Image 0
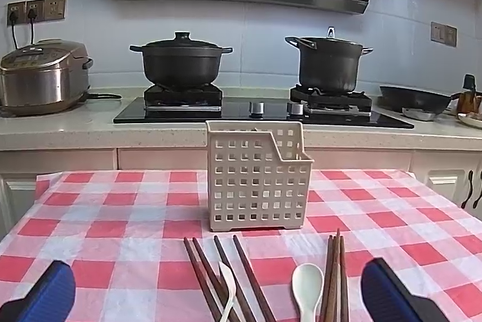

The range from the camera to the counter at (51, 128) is 73.4 centimeters.
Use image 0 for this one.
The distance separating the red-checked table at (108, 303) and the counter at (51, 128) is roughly 53.0 centimeters.
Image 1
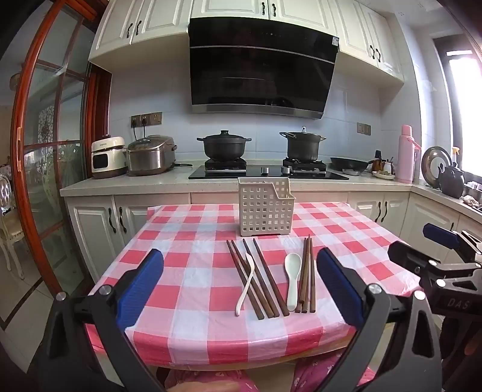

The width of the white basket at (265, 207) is 14.6 centimeters.
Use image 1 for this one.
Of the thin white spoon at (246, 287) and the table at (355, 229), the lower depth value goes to the thin white spoon.
